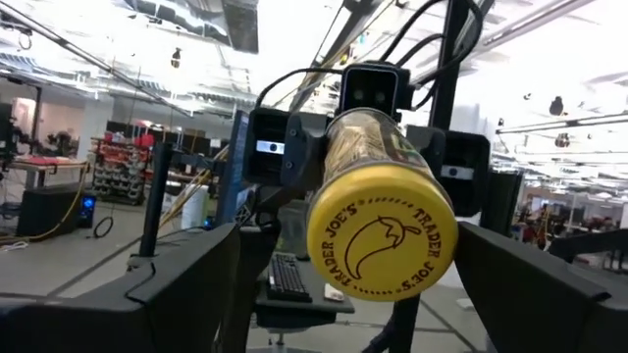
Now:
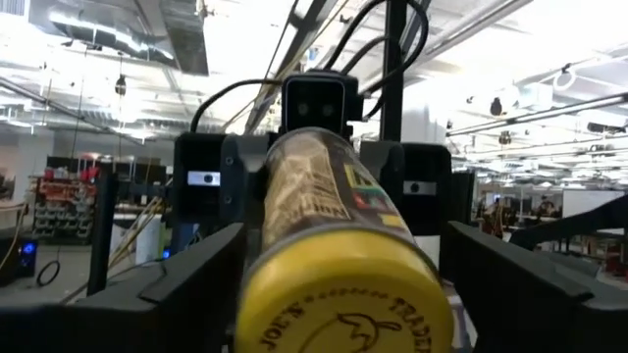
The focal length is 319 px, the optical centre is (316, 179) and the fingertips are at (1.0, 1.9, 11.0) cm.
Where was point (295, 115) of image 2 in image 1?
[351, 99]
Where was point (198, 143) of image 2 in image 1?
[268, 116]
